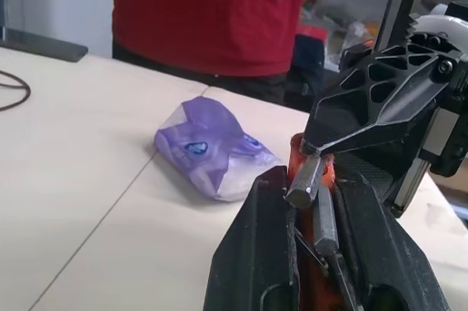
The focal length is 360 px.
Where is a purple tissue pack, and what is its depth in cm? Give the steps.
Pixel: (214, 157)
Edge pixels: (187, 178), (239, 125)
Apparent size = sqrt((239 - 187)^2 + (178 - 125)^2) = 74 px
Actual size: about 7.6 cm
Depth = focal length * actual size / apparent size = 360 * 7.6 / 74 = 37.0 cm
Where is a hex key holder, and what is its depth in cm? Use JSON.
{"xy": [308, 290], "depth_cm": 6.8}
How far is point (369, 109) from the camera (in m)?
0.09
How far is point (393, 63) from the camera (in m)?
0.12
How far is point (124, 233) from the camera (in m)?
0.28
